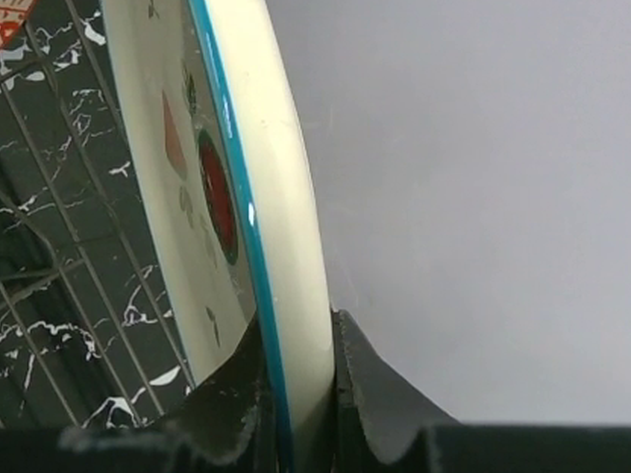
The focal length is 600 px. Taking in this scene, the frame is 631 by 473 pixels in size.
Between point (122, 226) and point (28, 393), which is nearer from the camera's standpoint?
point (28, 393)

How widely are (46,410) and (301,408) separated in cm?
26.2

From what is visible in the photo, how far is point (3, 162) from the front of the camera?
307 millimetres

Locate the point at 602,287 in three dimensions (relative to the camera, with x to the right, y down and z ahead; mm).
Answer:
(181, 32, 372)

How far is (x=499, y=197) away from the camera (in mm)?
384

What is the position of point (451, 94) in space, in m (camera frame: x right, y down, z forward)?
(0.084, -0.088, 0.369)

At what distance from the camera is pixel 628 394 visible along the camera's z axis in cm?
39.8

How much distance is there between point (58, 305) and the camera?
0.323 meters

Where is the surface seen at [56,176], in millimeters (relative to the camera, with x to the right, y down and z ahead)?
(-144, -33, 329)

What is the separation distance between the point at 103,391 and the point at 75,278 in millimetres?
68

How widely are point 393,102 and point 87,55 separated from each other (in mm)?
192

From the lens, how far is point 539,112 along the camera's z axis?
0.344 metres

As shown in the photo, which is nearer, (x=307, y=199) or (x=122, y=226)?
(x=307, y=199)

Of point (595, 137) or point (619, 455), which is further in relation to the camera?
point (595, 137)

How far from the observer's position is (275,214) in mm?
94

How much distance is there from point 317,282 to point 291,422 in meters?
0.024

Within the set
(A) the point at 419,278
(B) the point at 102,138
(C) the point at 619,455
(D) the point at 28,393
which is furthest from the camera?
(A) the point at 419,278

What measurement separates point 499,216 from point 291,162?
0.320 meters

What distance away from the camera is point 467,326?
45.0 cm

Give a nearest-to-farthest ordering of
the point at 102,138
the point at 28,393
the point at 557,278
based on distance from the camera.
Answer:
the point at 28,393 < the point at 102,138 < the point at 557,278

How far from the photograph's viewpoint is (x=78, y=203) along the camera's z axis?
33.8cm

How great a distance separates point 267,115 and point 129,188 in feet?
0.961

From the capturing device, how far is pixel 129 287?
1.181ft
